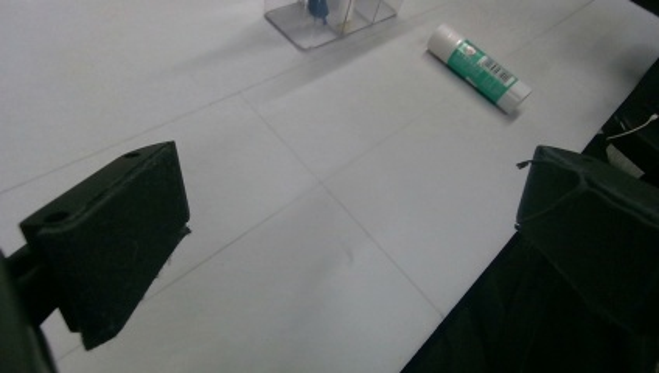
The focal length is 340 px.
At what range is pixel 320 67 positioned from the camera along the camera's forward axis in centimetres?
27.4

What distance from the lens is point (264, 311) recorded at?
0.173 meters

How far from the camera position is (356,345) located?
0.569 feet

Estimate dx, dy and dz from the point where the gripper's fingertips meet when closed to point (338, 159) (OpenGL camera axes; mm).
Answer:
(1, 14, -123)

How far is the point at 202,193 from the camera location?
0.652ft

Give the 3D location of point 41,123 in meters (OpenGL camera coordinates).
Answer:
(-0.172, 0.038, -0.200)

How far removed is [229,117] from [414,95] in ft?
0.493

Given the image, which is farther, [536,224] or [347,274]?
[347,274]

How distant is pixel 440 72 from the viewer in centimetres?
30.4

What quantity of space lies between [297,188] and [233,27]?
6.27 inches

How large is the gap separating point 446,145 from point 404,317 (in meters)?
0.136

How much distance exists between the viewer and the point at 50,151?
19.3 centimetres

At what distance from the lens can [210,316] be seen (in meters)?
0.166

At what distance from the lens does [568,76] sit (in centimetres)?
34.3

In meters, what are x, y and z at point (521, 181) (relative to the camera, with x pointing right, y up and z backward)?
(0.146, 0.004, -0.256)

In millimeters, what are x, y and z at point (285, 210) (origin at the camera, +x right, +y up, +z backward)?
(-27, -14, -204)

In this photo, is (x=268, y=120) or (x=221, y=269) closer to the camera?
(x=221, y=269)

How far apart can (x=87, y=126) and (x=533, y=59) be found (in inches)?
15.64

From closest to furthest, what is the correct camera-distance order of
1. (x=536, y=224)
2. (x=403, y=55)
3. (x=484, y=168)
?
(x=536, y=224), (x=484, y=168), (x=403, y=55)

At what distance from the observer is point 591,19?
0.421m

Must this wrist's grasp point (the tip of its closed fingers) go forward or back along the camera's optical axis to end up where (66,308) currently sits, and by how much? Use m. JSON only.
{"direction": "back", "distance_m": 0.049}

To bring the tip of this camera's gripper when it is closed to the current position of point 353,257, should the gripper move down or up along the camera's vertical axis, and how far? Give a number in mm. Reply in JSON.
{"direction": "down", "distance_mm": 46}

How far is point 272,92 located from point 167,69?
0.251 ft

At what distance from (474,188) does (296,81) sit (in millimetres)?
156

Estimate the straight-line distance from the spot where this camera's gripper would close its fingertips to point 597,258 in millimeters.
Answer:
66

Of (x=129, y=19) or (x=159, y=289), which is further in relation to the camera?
(x=129, y=19)

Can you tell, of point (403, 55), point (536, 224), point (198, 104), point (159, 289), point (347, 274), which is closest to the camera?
point (536, 224)
